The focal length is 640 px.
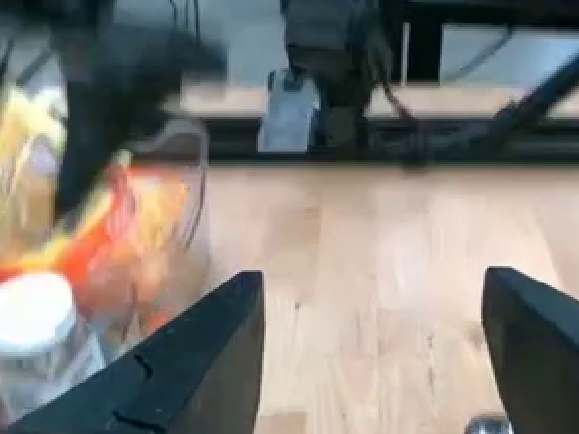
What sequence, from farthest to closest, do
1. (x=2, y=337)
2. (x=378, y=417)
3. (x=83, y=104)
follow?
1. (x=378, y=417)
2. (x=2, y=337)
3. (x=83, y=104)

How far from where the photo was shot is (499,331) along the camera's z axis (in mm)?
97

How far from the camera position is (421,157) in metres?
0.615

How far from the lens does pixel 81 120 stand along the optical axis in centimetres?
26.7

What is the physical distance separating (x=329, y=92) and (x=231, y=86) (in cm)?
19.0

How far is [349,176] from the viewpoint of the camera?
611mm

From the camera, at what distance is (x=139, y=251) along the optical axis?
0.413 metres

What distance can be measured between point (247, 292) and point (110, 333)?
335 mm

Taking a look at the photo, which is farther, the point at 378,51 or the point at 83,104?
the point at 378,51

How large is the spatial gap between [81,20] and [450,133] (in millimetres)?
445

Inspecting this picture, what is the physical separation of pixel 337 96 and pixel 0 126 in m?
0.308

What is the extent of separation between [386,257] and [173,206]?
0.179 metres

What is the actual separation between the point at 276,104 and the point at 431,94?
187mm

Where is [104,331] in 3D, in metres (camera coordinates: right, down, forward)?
(-0.115, 0.071, 0.405)

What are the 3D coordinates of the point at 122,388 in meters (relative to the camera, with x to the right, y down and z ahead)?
(-0.017, 0.018, 0.067)

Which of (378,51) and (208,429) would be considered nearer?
(208,429)

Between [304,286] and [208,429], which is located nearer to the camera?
[208,429]

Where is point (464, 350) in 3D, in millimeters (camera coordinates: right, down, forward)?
(120, 91, 434)

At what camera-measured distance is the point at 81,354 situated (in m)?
0.346

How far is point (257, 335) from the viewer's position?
0.315ft

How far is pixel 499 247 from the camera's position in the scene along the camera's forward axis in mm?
518

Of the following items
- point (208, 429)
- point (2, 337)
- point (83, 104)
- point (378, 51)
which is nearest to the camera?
point (208, 429)

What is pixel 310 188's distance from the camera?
1.966 ft
